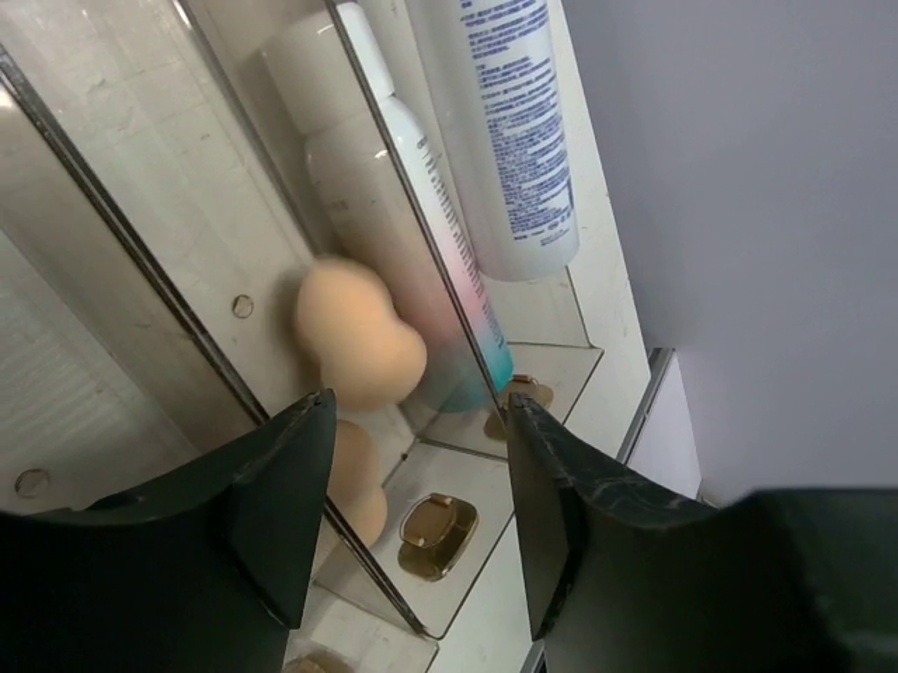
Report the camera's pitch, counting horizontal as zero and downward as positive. 38°
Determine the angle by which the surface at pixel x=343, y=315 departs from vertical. 55°
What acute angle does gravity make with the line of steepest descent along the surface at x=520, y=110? 50°
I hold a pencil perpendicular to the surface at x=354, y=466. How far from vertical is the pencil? 10°
